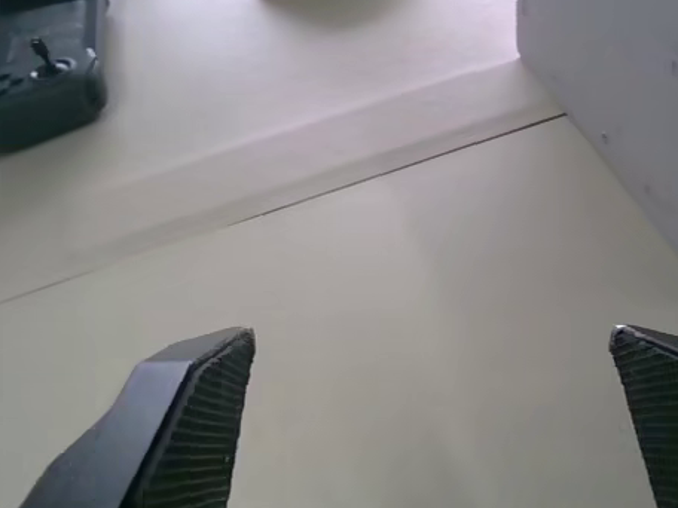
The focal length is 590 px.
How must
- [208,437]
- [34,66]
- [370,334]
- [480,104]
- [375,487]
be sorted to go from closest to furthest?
1. [208,437]
2. [375,487]
3. [370,334]
4. [480,104]
5. [34,66]

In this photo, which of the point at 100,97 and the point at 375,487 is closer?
the point at 375,487

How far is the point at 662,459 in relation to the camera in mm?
81

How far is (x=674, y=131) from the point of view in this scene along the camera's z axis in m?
0.20

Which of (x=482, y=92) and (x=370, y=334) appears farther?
(x=482, y=92)

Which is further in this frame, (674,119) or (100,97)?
(100,97)

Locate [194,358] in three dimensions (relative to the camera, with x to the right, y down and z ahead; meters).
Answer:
(-0.019, 0.014, 0.078)

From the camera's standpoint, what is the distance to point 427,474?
0.17m

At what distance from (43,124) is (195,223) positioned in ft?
0.48

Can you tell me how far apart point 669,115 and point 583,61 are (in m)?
0.07

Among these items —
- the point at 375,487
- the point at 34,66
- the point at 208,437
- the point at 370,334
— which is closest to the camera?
the point at 208,437

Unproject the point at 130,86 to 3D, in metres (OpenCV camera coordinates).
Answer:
(-0.143, -0.115, 0.423)

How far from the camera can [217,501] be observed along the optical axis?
8.0 cm

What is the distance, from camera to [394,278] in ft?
0.80

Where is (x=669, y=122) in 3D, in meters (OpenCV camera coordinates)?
(0.115, -0.046, 0.198)

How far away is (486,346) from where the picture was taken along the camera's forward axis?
207mm

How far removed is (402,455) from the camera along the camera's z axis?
182mm

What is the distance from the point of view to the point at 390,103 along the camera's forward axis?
0.33 metres

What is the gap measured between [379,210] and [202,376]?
0.673 ft

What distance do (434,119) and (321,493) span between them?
0.20 meters

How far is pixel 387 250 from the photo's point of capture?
25.6 cm

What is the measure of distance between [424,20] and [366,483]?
0.31 m

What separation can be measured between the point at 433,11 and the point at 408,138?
0.440 ft
